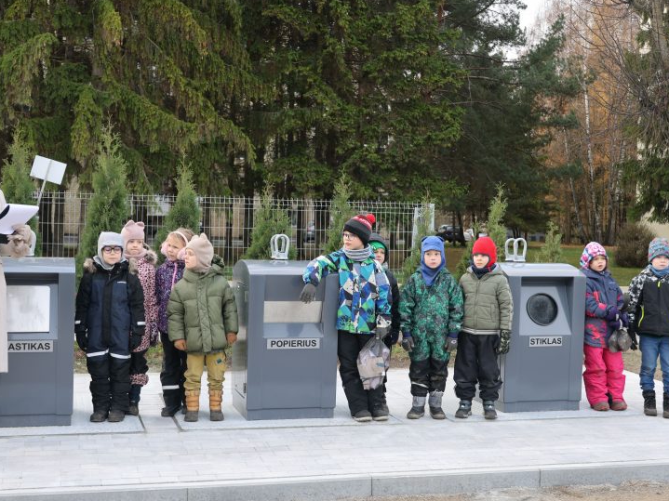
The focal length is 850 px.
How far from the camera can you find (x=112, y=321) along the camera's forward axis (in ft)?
21.8

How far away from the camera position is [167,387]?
711cm

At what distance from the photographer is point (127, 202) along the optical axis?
12.3 m

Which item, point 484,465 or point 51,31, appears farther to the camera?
point 51,31

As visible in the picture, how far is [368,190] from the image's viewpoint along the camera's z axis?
23149mm

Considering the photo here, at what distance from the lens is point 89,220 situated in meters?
11.8

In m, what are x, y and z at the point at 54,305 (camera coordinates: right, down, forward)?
(-2.16, 0.42, 6.56)

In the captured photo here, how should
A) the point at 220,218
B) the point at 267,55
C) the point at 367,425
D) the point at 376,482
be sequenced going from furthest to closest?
the point at 267,55 > the point at 220,218 > the point at 367,425 > the point at 376,482

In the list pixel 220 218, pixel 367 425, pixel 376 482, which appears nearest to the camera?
pixel 376 482

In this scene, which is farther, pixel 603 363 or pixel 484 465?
pixel 603 363

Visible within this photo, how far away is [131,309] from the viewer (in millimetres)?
6696

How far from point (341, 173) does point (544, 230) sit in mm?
24394

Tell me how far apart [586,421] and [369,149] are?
657 inches

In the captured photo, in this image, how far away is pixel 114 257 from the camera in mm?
6619

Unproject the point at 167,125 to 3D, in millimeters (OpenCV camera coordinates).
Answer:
(-3502, -2627, 17712)

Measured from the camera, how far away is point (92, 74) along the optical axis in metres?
18.4

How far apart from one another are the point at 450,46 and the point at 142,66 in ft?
39.7

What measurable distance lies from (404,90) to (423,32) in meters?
1.72

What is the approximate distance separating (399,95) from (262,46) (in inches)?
165

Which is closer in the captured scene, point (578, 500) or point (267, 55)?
point (578, 500)

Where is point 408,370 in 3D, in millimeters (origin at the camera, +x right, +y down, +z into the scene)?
(873, 1424, 10054)

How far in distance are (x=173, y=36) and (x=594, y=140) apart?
982 inches

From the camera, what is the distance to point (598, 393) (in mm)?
7792
